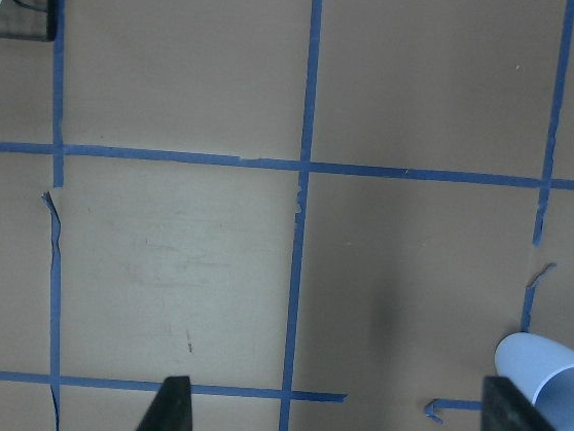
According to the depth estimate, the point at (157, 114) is 46.0 centimetres from the camera.
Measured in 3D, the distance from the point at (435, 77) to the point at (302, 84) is 12.7 centimetres.
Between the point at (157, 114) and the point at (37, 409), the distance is 33.0 centimetres.
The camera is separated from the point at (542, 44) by 45.0 centimetres.
